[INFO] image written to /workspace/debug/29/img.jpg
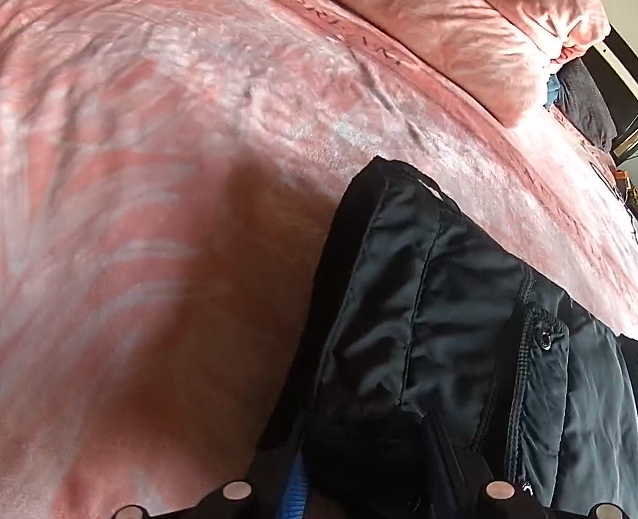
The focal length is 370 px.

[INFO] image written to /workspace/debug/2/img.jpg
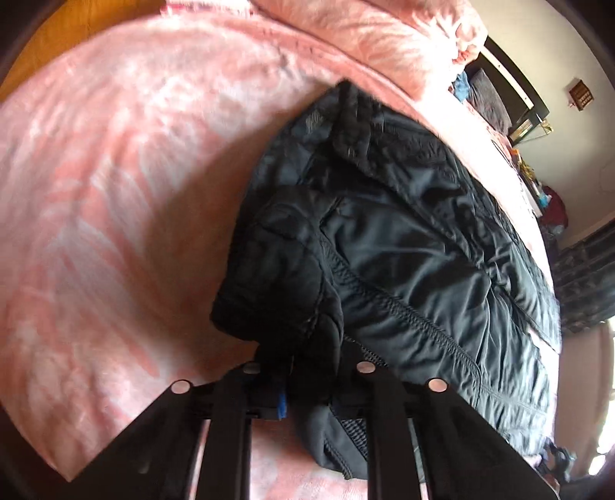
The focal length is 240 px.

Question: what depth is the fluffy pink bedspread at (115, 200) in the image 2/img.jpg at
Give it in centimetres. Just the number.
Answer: 11

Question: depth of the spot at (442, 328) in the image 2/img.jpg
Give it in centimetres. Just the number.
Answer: 16

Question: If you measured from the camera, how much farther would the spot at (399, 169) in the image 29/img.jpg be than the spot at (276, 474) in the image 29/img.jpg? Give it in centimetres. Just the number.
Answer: 10

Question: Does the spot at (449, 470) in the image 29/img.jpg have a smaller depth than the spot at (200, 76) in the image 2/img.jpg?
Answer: yes

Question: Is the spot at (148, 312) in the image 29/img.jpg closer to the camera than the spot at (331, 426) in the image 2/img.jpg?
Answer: no

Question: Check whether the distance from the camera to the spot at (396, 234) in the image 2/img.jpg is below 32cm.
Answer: yes

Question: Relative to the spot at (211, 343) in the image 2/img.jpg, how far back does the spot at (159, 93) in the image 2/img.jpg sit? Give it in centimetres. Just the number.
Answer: 4

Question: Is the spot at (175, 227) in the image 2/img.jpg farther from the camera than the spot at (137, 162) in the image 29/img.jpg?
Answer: no

